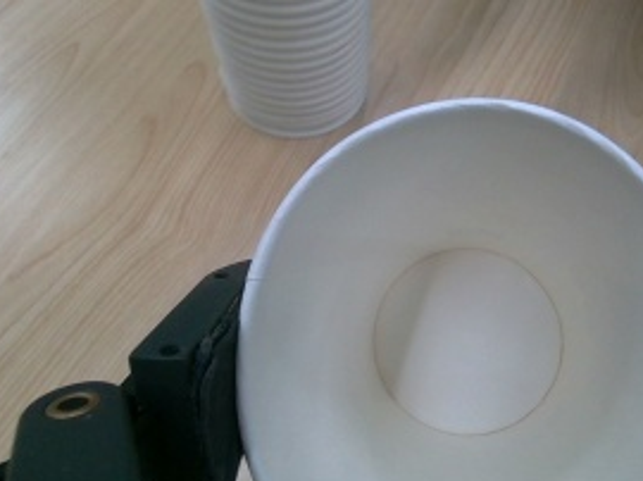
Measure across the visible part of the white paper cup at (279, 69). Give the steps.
Physical size ≈ 6.6 cm
Opposite edges: (222, 69), (367, 69)
Size in the image = 367 - 222 = 145 px
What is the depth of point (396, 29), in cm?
29.0
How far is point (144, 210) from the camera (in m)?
0.23
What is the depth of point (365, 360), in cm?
10.0
